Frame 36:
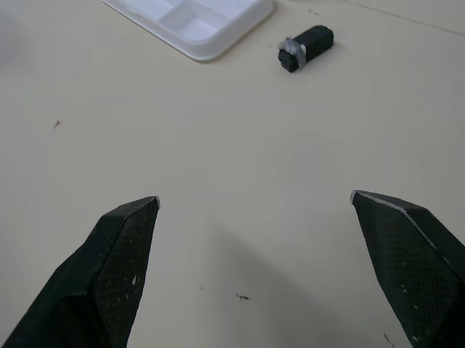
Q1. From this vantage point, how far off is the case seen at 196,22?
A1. approximately 9.6 inches

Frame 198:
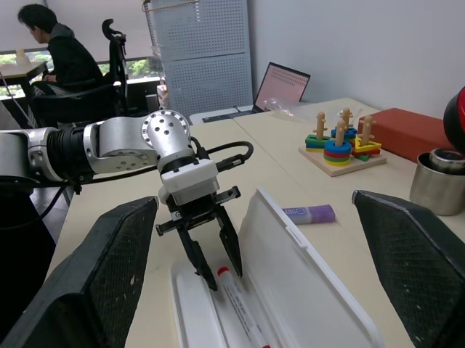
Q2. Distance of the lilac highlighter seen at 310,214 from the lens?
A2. approximately 16.1 inches

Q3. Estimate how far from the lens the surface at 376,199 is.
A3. approximately 3.4 inches

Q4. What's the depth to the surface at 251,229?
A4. approximately 12.9 inches

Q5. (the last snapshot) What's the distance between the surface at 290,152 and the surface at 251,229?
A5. approximately 13.3 inches

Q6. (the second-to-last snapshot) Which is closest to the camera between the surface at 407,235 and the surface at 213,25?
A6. the surface at 407,235

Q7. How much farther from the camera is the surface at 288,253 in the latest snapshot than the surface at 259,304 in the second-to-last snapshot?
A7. 5.3 inches

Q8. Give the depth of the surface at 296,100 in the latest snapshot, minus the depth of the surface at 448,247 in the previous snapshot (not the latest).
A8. 39.7 inches

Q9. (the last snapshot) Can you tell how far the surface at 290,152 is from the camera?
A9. approximately 24.7 inches

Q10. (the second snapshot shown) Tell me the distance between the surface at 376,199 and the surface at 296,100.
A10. approximately 41.2 inches

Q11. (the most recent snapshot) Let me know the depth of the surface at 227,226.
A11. approximately 12.3 inches

